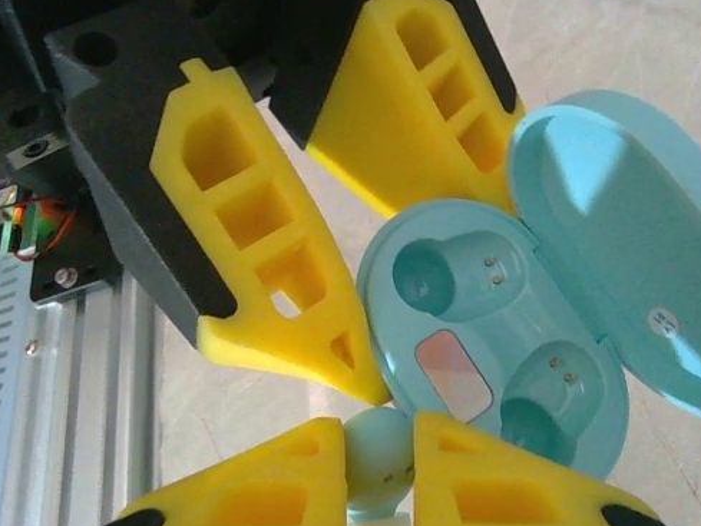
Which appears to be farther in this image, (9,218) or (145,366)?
(9,218)

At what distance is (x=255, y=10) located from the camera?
4.58 inches

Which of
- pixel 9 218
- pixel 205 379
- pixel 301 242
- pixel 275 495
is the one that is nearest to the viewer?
pixel 275 495

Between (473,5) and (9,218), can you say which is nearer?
(473,5)

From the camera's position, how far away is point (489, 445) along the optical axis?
0.08 metres

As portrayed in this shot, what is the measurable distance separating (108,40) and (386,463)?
7.6 centimetres

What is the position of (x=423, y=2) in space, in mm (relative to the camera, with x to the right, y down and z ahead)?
(14, -49, 103)

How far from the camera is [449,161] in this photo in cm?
10.7

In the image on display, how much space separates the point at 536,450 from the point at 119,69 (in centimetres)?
9.3

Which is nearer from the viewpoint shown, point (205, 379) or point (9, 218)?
point (205, 379)

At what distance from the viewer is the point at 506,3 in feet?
1.11

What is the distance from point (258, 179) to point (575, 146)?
0.173 feet

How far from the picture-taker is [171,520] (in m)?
0.06

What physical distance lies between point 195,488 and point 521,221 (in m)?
0.08

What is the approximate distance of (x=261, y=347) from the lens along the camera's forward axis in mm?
89

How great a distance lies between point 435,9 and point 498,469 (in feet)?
0.27

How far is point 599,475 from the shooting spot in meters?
0.10

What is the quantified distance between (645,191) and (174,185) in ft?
0.24

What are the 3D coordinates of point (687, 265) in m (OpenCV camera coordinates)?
(0.056, 0.000, 0.092)

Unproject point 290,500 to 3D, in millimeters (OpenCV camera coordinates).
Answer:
(-7, 30, 72)

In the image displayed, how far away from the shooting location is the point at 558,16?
0.32 meters

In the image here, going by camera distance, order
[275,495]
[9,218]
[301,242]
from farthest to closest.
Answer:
[9,218] → [301,242] → [275,495]

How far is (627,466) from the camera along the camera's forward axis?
9.10 inches
